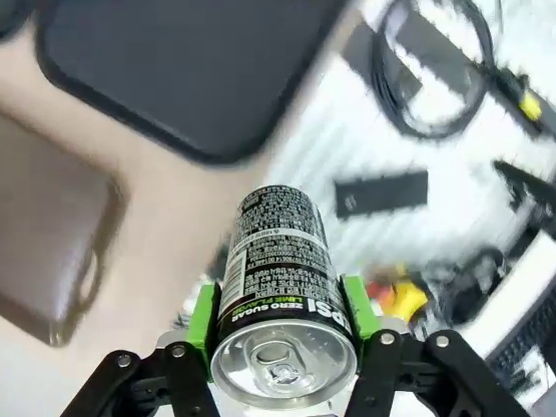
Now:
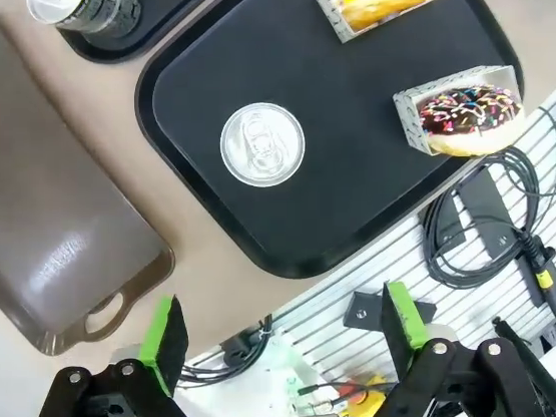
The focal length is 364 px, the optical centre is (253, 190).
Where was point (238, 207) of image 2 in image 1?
[159, 117]
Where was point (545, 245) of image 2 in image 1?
[516, 74]
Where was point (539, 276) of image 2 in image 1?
[523, 107]
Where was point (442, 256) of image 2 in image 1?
[407, 110]
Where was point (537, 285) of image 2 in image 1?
[525, 117]
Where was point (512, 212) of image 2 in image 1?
[465, 49]
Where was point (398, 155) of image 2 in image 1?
[289, 7]
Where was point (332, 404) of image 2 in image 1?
hidden
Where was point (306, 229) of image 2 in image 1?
[230, 112]
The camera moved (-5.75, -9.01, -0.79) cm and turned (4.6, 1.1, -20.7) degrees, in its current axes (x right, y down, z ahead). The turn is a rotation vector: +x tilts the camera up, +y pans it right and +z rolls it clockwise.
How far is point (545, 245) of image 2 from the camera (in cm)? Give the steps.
Same point in image 1: (516, 74)
Lens distortion: too large to triangulate
Depth by eye ≈ 50.1 cm
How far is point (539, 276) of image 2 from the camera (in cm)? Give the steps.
Same point in image 1: (523, 107)
Lens distortion: too large to triangulate
Depth by eye ≈ 48.2 cm
